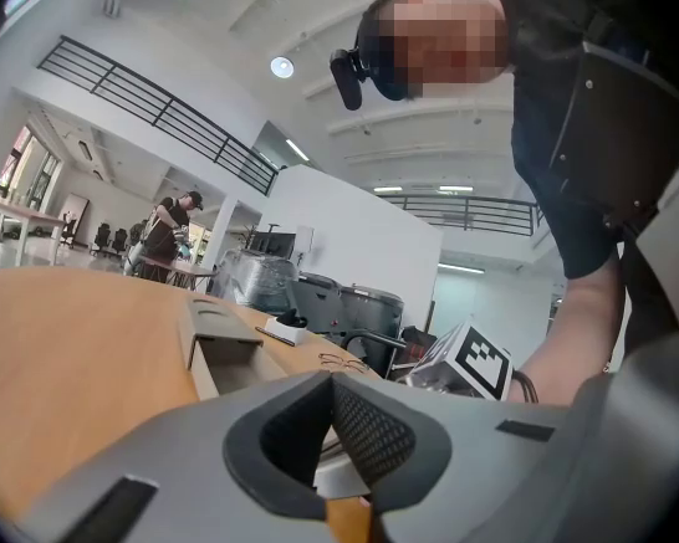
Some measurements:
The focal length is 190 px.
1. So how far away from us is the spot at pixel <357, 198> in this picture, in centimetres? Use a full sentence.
The spot at pixel <357, 198> has a depth from the camera of 362.5 centimetres.
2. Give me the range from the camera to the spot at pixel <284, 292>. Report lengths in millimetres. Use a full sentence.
Along the camera's viewing axis, the spot at pixel <284, 292> is 1744 millimetres out.
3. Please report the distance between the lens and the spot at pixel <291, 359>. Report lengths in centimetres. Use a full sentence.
The spot at pixel <291, 359> is at a depth of 51.9 centimetres.
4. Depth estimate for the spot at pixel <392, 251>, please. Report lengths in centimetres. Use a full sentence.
The spot at pixel <392, 251> has a depth from the camera of 302.4 centimetres.
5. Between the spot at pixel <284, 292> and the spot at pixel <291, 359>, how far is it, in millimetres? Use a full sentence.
The estimated distance from the spot at pixel <284, 292> to the spot at pixel <291, 359> is 1287 millimetres.
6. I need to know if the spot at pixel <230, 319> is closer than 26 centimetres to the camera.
nope
